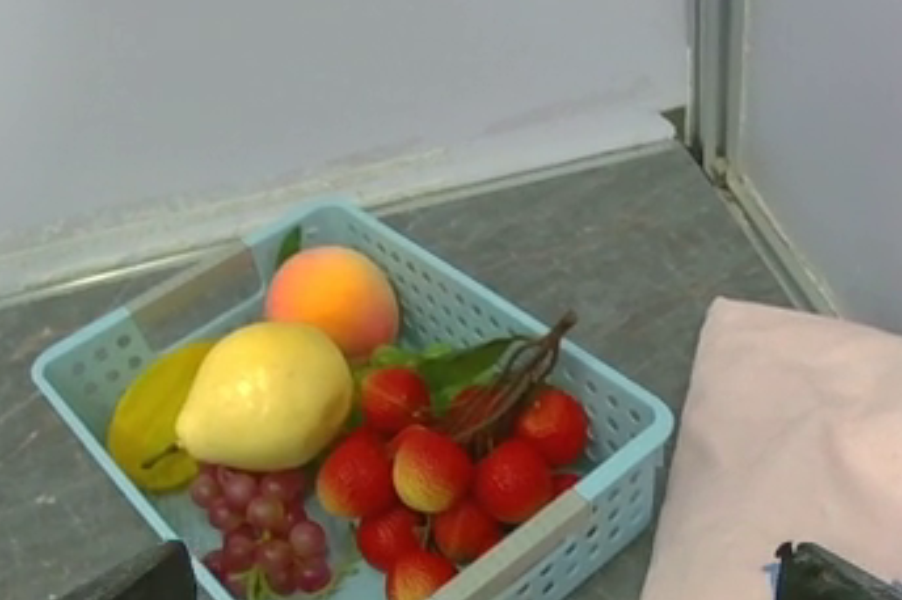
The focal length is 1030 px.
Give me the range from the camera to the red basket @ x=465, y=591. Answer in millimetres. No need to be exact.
Not found

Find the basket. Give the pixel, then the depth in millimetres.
x=575, y=530, 466 millimeters

